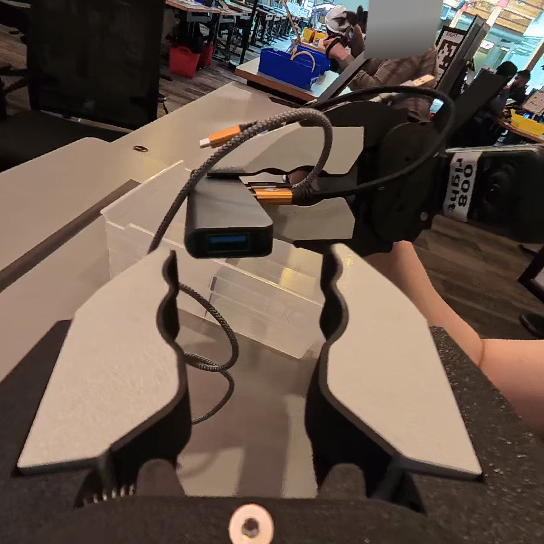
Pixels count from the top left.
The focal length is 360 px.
For this image, determine the depth of the surface at (66, 466).
about 5.9 centimetres

For this image, determine the depth of the blue port seen at (228, 244).
about 11.1 centimetres

For this image, determine the depth of the surface at (204, 103).
about 134.8 centimetres

For this image, determine the depth of the surface at (62, 350).
about 7.9 centimetres

For this image, determine the depth of the surface at (426, 282).
about 38.3 centimetres

For this image, determine the depth of the surface at (4, 130).
about 116.2 centimetres

distance the surface at (204, 103) and the blue port seen at (228, 244)
about 140.6 centimetres

How far is the surface at (202, 327) to the surface at (4, 130)?
about 120.0 centimetres

